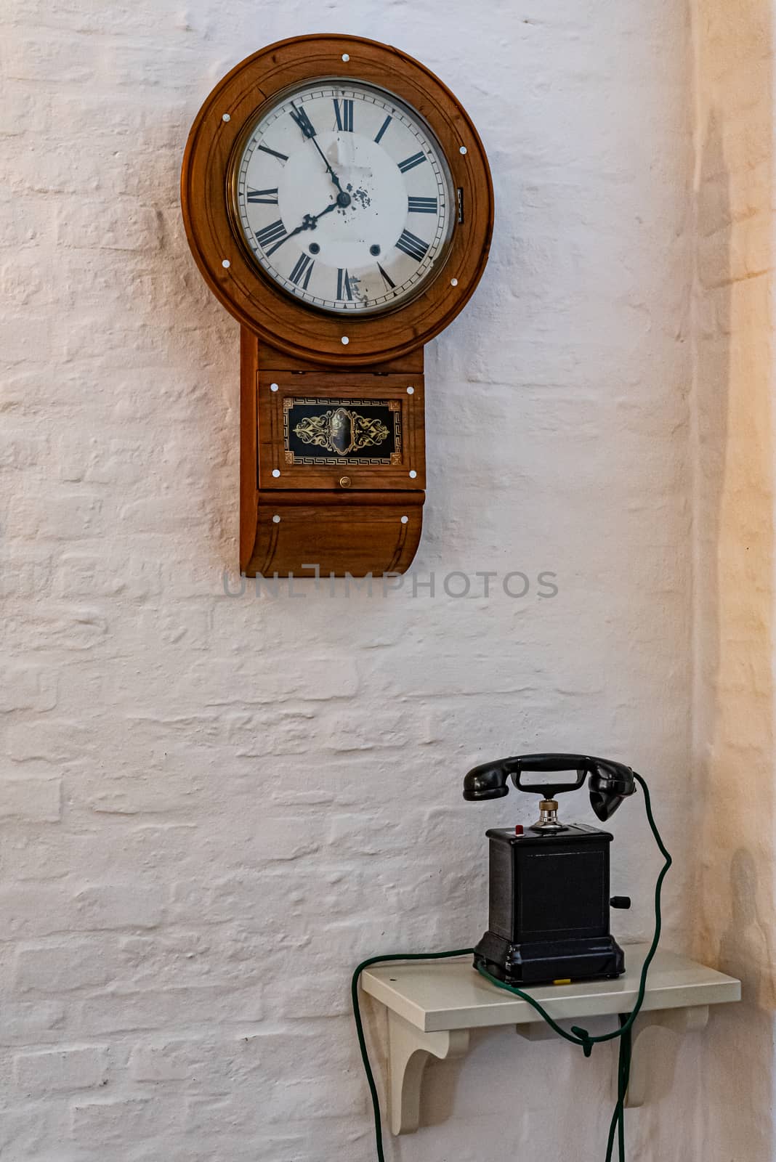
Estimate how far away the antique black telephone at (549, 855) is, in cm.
157.1
